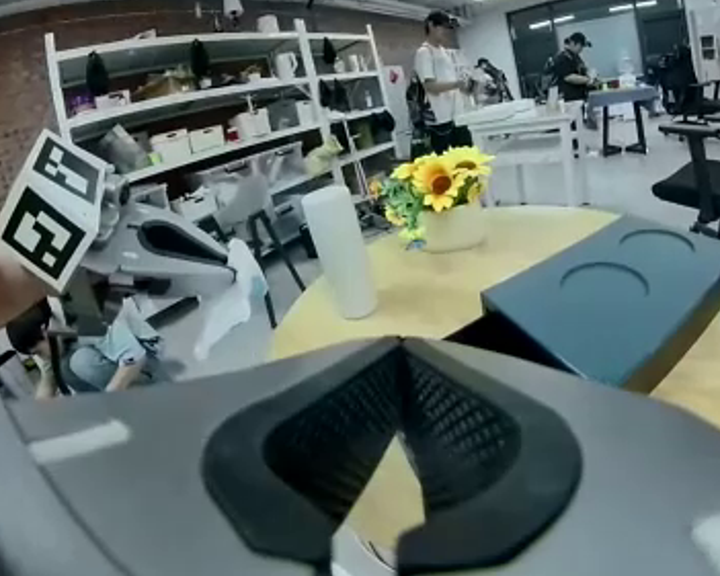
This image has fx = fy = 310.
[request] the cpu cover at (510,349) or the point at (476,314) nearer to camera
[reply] not in view
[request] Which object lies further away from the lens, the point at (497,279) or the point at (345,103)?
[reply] the point at (345,103)
